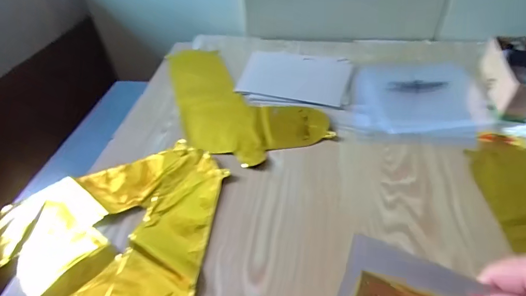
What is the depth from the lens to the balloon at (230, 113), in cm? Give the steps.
Opposite edges: (166, 57), (317, 143)
True size parallel to the image plane ≈ 32.7 cm
Size in the image = √((317 − 166)² + (143 − 57)²) = 174 px
Focal length ≈ 340 px
Distance from the camera = focal length × true size ÷ size in the image = 340 × 32.7 ÷ 174 = 63.9 cm
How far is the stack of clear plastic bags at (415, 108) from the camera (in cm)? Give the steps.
Opposite edges: (351, 103), (489, 103)
True size parallel to the image plane ≈ 26.5 cm
Size in the image = 489 − 351 = 138 px
Distance from the camera = focal length × true size ÷ size in the image = 340 × 26.5 ÷ 138 = 65.3 cm
